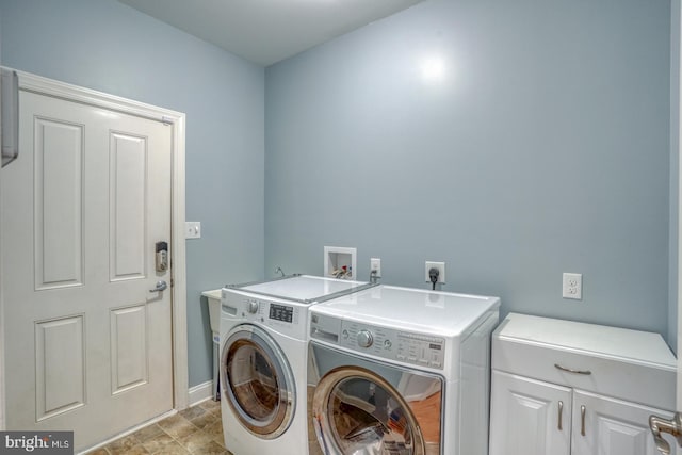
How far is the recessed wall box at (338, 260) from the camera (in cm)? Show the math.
Opposite edges: (339, 246), (339, 278)
Real size ≈ 22.2 cm
Size in the image = 278 − 246 = 32 px
Focal length ≈ 360 px
Distance = focal length × real size ÷ size in the image = 360 × 22.2 ÷ 32 = 249.8 cm
